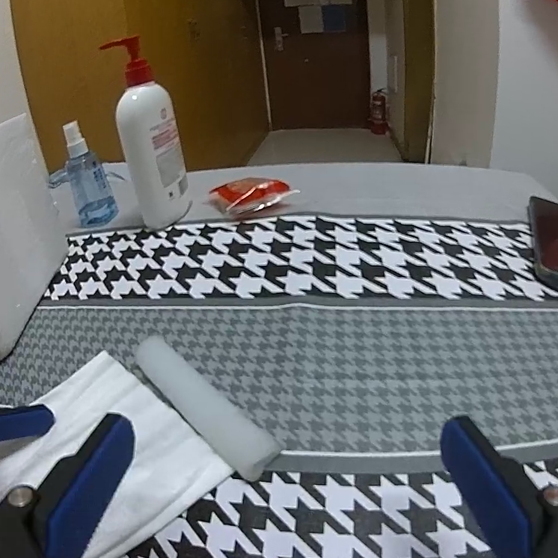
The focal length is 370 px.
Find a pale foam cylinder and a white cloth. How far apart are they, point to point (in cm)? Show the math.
Pale foam cylinder: pixel (240, 443), depth ≈ 15.9 cm
White cloth: pixel (173, 470), depth ≈ 15.9 cm
Gap in the image plane ≈ 3.7 cm
Depth gap = 15.9 - 15.9 = 0.0 cm
Distance = √(gap in the image plane² + depth gap²) = √(3.7² + 0.0²) = 3.7 cm
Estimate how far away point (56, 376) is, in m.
0.211
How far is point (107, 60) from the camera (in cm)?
104.4
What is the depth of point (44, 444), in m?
0.168
